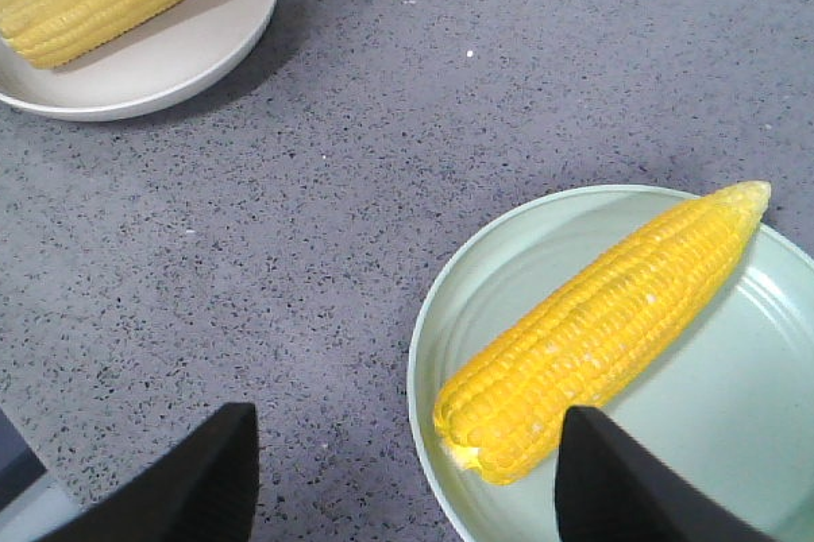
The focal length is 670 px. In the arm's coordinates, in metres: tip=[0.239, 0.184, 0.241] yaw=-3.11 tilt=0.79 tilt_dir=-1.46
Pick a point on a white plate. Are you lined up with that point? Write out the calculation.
White plate: pixel (739, 407)
Where the gripper would land if it went straight down: (434, 526)
Offset right in the picture ≈ 0.131 m
Offset up in the picture ≈ 0.050 m
Picture right, in the arm's axes = (cos(yaw), sin(yaw)) = (cos(-3.11), sin(-3.11)) = (-1.000, -0.032)
Picture up, in the arm's axes = (-sin(yaw), cos(yaw)) = (0.032, -1.000)
Move = offset right × picture right + offset up × picture up = 0.131 × (-1.000, -0.032) + 0.050 × (0.032, -1.000) = (-0.129, -0.054) m
Goal = tip + move = (0.239, 0.184) + (-0.129, -0.054) = (0.110, 0.130) m
Length of the move = √((-0.129)² + (-0.054)²) = 0.140 m
Lined up (within 0.02 m)? 0.140 ≥ 0.02, so no
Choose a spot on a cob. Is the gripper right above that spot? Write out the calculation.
Cob: pixel (585, 341)
Where the gripper would land if it went straight down: (434, 526)
Offset right in the picture ≈ 0.059 m
Offset up in the picture ≈ 0.064 m
Picture right, in the arm's axes = (cos(yaw), sin(yaw)) = (cos(-3.11), sin(-3.11)) = (-1.000, -0.032)
Picture up, in the arm's axes = (-sin(yaw), cos(yaw)) = (0.032, -1.000)
Move = offset right × picture right + offset up × picture up = 0.059 × (-1.000, -0.032) + 0.064 × (0.032, -1.000) = (-0.057, -0.066) m
Goal = tip + move = (0.239, 0.184) + (-0.057, -0.066) = (0.182, 0.118) m
Length of the move = √((-0.057)² + (-0.066)²) = 0.087 m
Lined up (within 0.02 m)? 0.087 ≥ 0.02, so no
